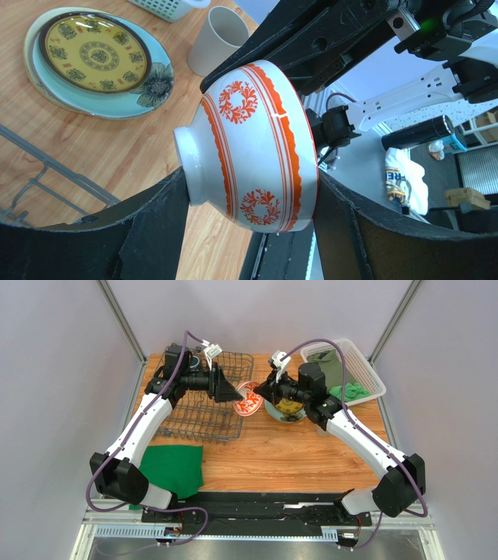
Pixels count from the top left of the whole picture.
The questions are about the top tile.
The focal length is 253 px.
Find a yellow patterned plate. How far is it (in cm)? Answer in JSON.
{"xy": [93, 52], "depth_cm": 40.0}
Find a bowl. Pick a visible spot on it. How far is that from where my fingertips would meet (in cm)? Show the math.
Where the fingertips would meet: at (251, 174), depth ≈ 14.9 cm
Bowl: at (251, 140), depth ≈ 12.1 cm
Forward = object depth - fingertip depth = 12.1 - 14.9 = -2.8 cm
Right of the fingertips ≈ 0.0 cm
Down from the fingertips ≈ -2.0 cm
Distance = sqrt(forward^2 + right^2 + down^2) = sqrt((-2.8)^2 + 0.0^2 + (-2.0)^2) = 3.4 cm
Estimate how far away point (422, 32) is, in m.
0.232
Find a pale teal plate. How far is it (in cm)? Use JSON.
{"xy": [153, 87], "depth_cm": 44.2}
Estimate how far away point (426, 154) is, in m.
3.497
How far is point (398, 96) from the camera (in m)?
0.486
